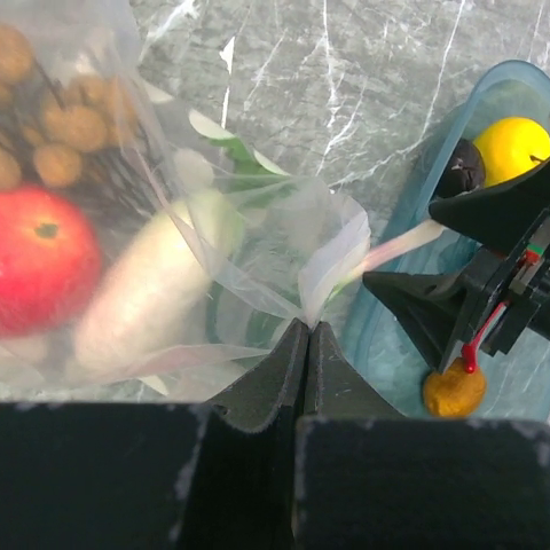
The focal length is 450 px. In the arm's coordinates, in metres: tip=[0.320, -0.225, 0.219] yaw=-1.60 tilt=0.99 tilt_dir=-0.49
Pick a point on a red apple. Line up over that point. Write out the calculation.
Red apple: pixel (33, 254)
Going straight down, the gripper lands at: (181, 297)
Offset right in the image: about -0.078 m
Offset up in the image: about 0.026 m
Image right, in the arm's axes = (cos(yaw), sin(yaw)) = (cos(-1.60), sin(-1.60)) = (-0.029, -1.000)
Image up, in the arm's axes = (-sin(yaw), cos(yaw)) = (1.000, -0.029)
Move = offset right * image right + offset up * image up = -0.078 * (-0.029, -1.000) + 0.026 * (1.000, -0.029) = (0.028, 0.077) m
Goal = tip + move = (0.320, -0.225) + (0.028, 0.077) = (0.348, -0.148) m
Length of the move = sqrt(0.028^2 + 0.077^2) = 0.082 m
Lined up to begin with (within 0.02 m)? 0.082 >= 0.02, so no
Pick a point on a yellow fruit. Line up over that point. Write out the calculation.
Yellow fruit: pixel (454, 394)
Going straight down, the gripper lands at: (181, 297)
Offset right in the image: about 0.255 m
Offset up in the image: about -0.102 m
Image right, in the arm's axes = (cos(yaw), sin(yaw)) = (cos(-1.60), sin(-1.60)) = (-0.029, -1.000)
Image up, in the arm's axes = (-sin(yaw), cos(yaw)) = (1.000, -0.029)
Move = offset right * image right + offset up * image up = 0.255 * (-0.029, -1.000) + (-0.102) * (1.000, -0.029) = (-0.109, -0.252) m
Goal = tip + move = (0.320, -0.225) + (-0.109, -0.252) = (0.211, -0.477) m
Length of the move = sqrt((-0.109)^2 + (-0.252)^2) = 0.275 m
Lined up to begin with (within 0.02 m)? 0.275 >= 0.02, so no
